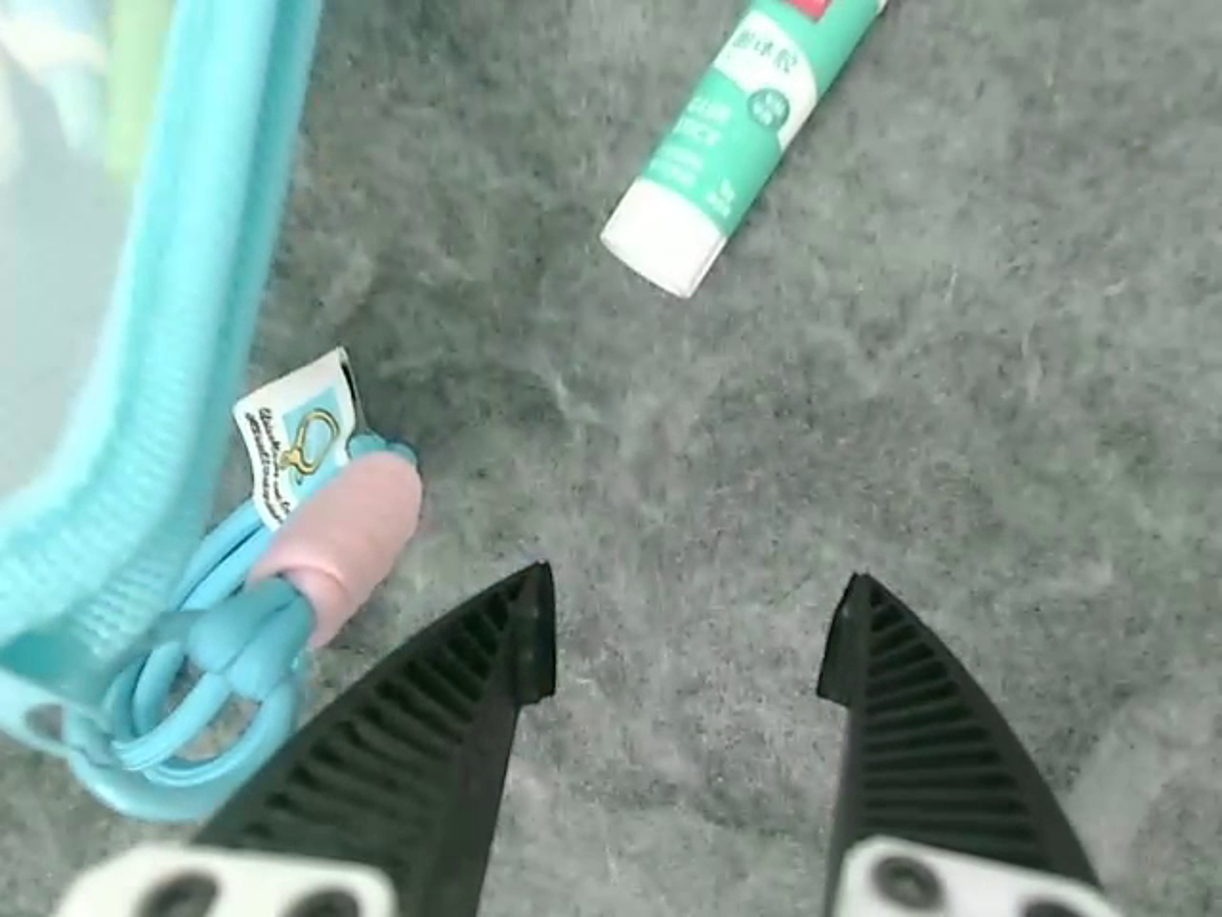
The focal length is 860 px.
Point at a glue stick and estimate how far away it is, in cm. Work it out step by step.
Pixel: (745, 134)
Edge pixels: (693, 91), (783, 151)
Apparent span = sqrt((783 - 693)^2 + (151 - 91)^2) = 108 px
Actual span: about 1.9 cm
Distance = focal length * actual span / apparent span = 860 * 1.9 / 108 = 15.1 cm
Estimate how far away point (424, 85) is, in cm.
16.9
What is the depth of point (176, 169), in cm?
9.9
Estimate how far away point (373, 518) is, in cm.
14.5
